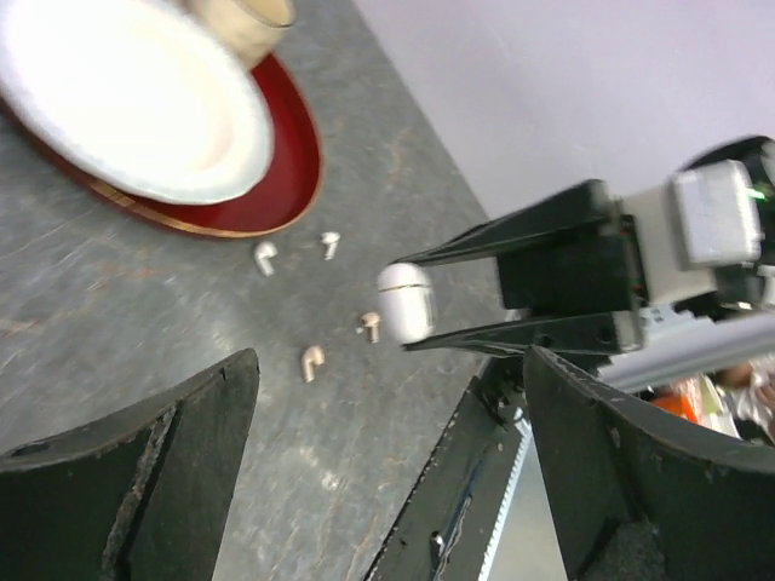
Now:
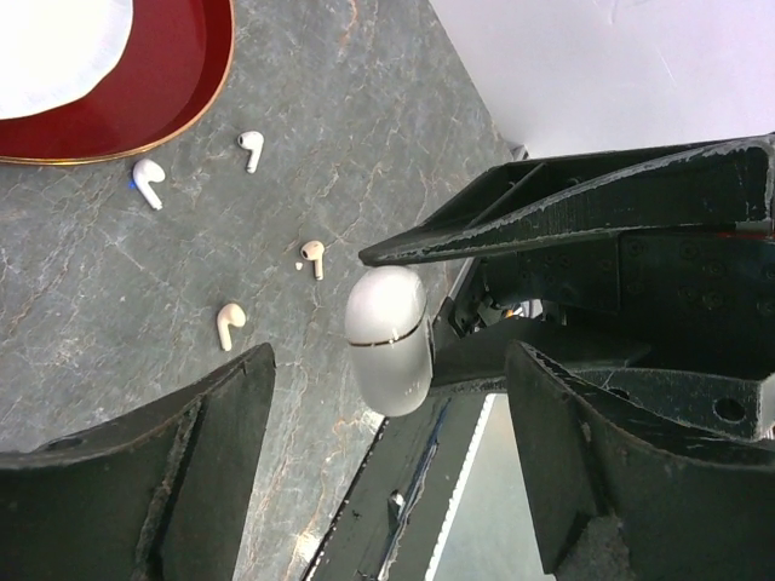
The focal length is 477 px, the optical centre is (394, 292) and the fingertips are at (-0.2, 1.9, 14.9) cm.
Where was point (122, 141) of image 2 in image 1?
[251, 228]
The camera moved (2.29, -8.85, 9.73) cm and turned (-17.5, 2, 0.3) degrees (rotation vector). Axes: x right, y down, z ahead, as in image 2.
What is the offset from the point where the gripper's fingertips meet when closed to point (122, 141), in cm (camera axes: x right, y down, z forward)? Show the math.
In image 1: (251, 228)
Lens distortion: small
Corrected for the turn = (251, 228) rotated by (17.5, -2, -0.3) degrees = (217, 67)
Disparity in x = 217 - 122 = 95 px
Pixels from centre = 217 - 394 = -177 px
Depth = (focal length × move right - pixels from centre × move ahead) / disparity = (477 × 2.29 - (-177) × 9.73) / 95 = (1092.33 - (-1722.21)) / 95 = 2814.54 / 95 = 29.6 cm
Right of the camera ≈ -17.1 cm
Down from the camera ≈ -9.5 cm
From the fingertips = (right, down, depth) - fingertips = (-17.1, -9.5, 29.6) - (-0.2, 1.9, 14.9) = (-16.9, -11.4, 14.7) cm
Between the fingers? no
